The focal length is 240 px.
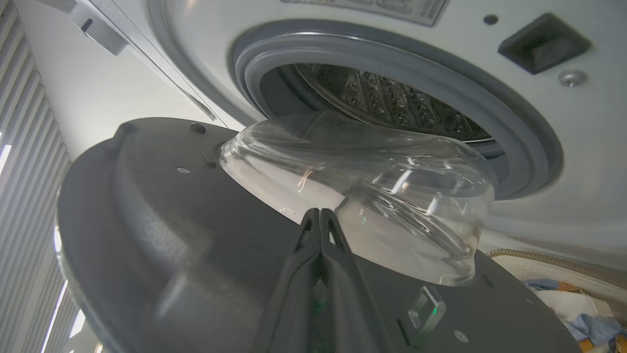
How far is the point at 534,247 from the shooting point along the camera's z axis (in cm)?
36.4

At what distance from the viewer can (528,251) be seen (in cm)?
38.3

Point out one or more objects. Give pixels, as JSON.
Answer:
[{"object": "glass bowl", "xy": [392, 196]}, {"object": "drum", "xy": [381, 103]}]

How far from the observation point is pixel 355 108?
0.394 m

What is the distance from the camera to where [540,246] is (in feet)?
1.143

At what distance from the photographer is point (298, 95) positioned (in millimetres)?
339

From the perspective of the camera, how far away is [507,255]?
41.2 cm

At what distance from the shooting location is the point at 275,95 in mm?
294
